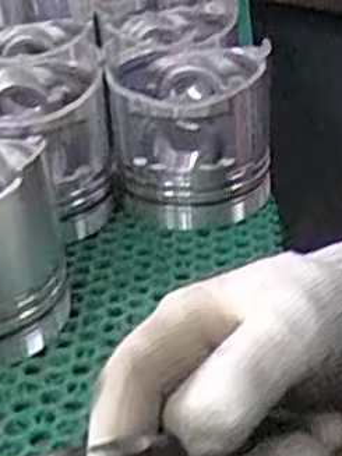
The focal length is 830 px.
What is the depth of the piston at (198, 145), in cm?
47.2
